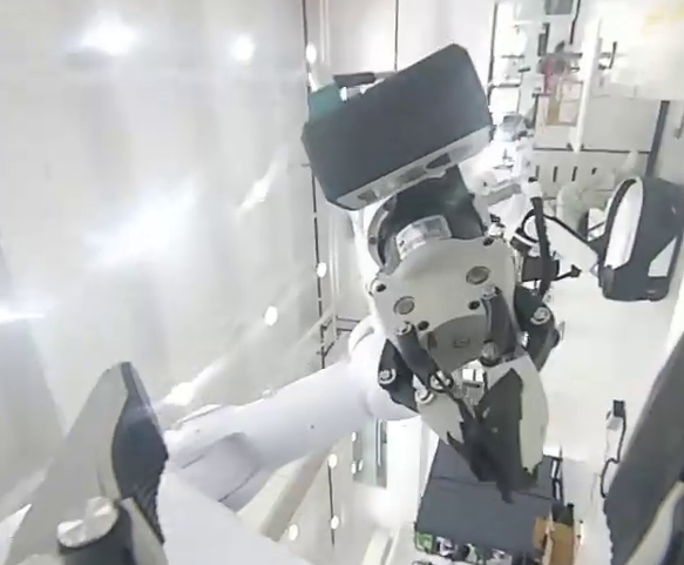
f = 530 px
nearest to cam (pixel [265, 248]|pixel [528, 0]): Pixel [528, 0]
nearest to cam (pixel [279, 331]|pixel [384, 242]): Pixel [384, 242]
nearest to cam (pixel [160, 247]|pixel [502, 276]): Pixel [502, 276]
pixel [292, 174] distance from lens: 26.8 feet
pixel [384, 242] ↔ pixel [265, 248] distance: 24.9 feet
